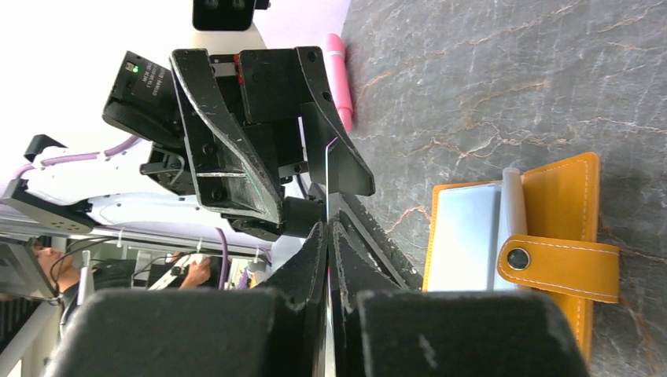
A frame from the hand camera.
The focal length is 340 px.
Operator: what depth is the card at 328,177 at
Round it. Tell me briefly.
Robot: The camera is separated from the card at 328,177 by 23 centimetres.
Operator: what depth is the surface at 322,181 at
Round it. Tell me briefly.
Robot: The camera is separated from the surface at 322,181 by 24 centimetres.
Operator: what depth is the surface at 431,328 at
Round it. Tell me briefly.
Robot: The camera is separated from the surface at 431,328 by 3 centimetres.
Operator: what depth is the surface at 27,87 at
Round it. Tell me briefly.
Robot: The camera is separated from the surface at 27,87 by 62 centimetres.
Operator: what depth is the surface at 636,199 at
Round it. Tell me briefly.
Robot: The camera is separated from the surface at 636,199 by 16 centimetres.
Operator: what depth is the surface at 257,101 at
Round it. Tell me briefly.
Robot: The camera is separated from the surface at 257,101 by 23 centimetres.
